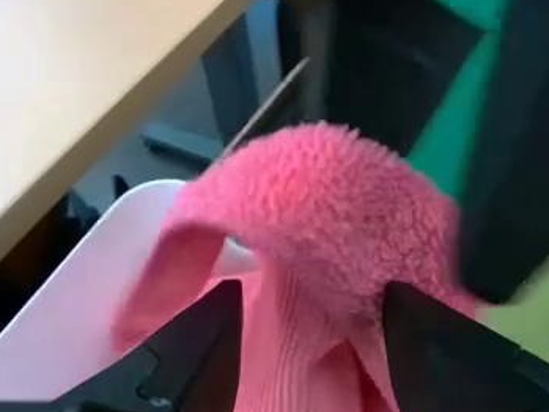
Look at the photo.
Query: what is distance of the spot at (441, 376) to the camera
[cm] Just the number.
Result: 7.7
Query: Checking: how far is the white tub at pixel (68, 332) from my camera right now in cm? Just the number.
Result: 20.6
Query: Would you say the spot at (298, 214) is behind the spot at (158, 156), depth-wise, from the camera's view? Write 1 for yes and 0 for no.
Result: 0
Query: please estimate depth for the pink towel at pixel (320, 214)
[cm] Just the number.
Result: 10.9
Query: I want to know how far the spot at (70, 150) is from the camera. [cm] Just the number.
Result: 35.2
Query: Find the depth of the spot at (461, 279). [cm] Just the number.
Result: 7.8
